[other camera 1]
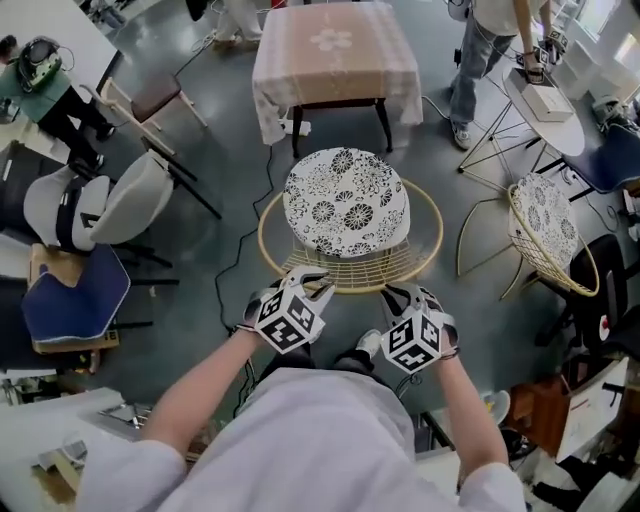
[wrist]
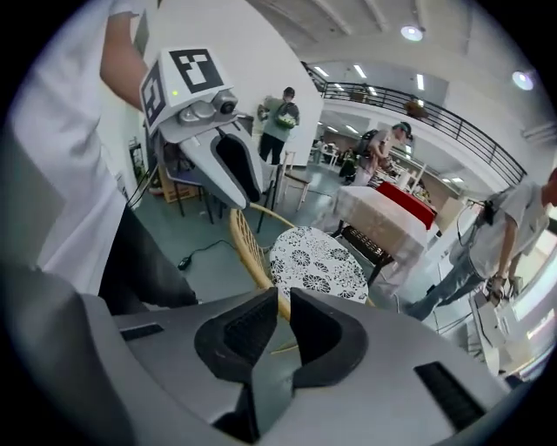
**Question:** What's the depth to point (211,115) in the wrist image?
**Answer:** approx. 107 mm

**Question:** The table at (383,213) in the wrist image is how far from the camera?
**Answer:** approx. 622 mm

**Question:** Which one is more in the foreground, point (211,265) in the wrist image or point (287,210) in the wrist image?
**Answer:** point (211,265) in the wrist image

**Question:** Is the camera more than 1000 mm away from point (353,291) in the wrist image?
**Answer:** no

